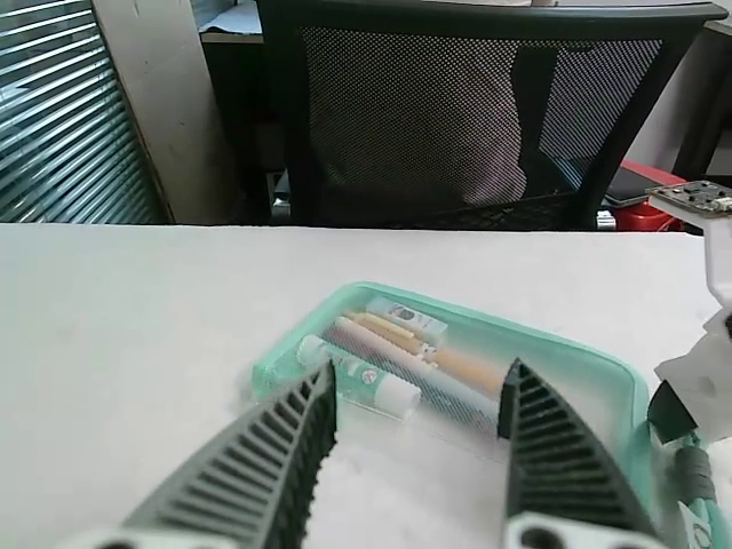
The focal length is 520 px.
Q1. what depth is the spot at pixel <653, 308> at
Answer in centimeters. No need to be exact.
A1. 39 centimeters

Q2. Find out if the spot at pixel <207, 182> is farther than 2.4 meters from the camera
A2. no

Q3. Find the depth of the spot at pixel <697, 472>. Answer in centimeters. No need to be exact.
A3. 26 centimeters

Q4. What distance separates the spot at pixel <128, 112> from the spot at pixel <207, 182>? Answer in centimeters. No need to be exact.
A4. 34 centimeters

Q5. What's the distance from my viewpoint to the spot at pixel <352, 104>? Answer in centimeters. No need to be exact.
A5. 64 centimeters

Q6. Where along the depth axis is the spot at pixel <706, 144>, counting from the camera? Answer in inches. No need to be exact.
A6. 77 inches

